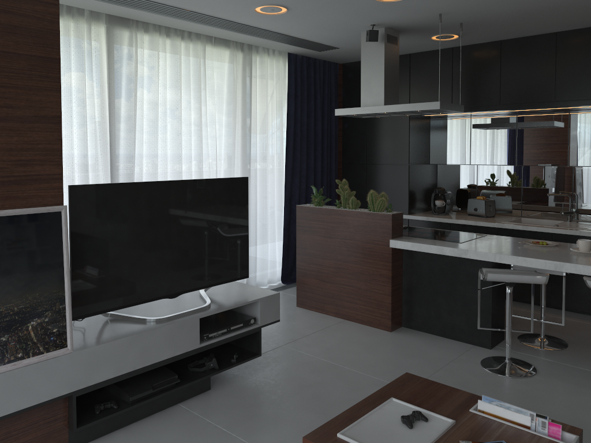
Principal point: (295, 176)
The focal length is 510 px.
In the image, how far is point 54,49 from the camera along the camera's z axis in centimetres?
237

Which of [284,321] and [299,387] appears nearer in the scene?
[299,387]

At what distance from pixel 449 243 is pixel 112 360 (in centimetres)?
252

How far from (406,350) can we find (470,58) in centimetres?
302

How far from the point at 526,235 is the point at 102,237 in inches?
153

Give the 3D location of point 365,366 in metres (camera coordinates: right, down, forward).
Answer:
(0.48, 1.30, 3.47)

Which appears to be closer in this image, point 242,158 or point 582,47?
point 582,47

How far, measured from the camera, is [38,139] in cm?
233

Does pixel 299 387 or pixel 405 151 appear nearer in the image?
pixel 299 387

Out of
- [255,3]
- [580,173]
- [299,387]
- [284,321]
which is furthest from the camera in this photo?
[580,173]

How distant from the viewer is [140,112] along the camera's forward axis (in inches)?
171

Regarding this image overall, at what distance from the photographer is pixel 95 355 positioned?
2509 mm

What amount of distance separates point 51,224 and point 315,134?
396 centimetres

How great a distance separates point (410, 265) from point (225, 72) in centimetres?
256

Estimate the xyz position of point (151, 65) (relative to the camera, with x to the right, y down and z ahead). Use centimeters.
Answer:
(-125, -96, 442)

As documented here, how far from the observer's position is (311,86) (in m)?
5.89

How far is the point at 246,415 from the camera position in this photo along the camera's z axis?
2.83 meters

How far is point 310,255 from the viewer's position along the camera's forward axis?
4687mm

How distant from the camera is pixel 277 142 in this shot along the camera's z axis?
5.61 meters

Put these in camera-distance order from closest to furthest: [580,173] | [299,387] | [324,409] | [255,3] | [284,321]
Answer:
[324,409]
[299,387]
[255,3]
[284,321]
[580,173]

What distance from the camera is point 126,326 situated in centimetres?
279

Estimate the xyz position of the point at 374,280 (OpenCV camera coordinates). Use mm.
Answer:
(653, 867, 4226)

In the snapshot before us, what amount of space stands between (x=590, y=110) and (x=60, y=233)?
4740 mm
